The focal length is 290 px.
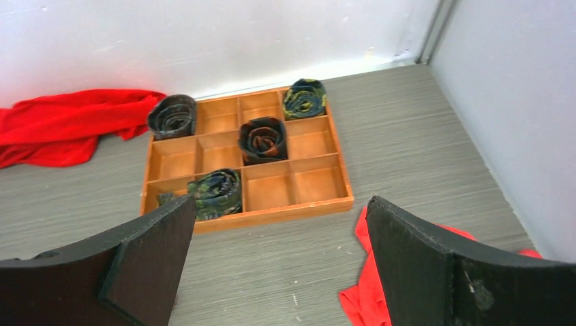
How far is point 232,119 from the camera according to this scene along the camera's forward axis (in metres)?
0.597

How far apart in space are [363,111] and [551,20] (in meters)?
0.302

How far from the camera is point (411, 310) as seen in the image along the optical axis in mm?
98

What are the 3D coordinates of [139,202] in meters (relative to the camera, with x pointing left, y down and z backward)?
(0.266, 0.065, -0.537)

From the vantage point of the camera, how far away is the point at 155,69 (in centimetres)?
59.1

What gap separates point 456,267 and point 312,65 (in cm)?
63.4

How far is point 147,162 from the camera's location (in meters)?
0.519

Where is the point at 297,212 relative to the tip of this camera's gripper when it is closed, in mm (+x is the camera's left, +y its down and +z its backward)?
(-23, 56, -323)

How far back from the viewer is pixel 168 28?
52.5 cm

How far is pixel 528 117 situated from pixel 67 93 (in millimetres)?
835

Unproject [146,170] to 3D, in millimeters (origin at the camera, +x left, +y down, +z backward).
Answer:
(241, 7, -512)

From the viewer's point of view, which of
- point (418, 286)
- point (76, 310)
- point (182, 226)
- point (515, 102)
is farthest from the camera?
point (515, 102)

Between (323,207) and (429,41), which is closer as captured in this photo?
(323,207)

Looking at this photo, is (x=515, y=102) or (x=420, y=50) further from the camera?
(x=420, y=50)

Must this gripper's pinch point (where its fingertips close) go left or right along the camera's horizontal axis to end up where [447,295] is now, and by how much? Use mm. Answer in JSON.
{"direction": "right", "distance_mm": 46}

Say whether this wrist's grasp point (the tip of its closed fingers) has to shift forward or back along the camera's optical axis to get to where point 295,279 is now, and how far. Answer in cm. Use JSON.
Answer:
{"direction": "forward", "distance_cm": 30.1}

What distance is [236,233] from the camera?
0.494 m

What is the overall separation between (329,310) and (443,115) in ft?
1.414

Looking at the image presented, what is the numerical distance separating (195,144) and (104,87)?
24.9 cm

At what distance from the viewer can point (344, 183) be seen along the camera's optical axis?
18.68 inches

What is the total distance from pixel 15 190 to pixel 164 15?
44.8 cm

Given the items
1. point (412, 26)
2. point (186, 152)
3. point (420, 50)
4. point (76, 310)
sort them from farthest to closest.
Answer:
point (420, 50), point (412, 26), point (186, 152), point (76, 310)

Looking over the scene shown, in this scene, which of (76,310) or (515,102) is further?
(515,102)

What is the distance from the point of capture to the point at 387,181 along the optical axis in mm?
521

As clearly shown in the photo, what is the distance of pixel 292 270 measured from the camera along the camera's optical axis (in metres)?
0.456

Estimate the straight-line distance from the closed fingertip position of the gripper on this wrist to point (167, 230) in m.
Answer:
0.055

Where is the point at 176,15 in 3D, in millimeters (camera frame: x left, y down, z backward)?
(187, -264, -508)
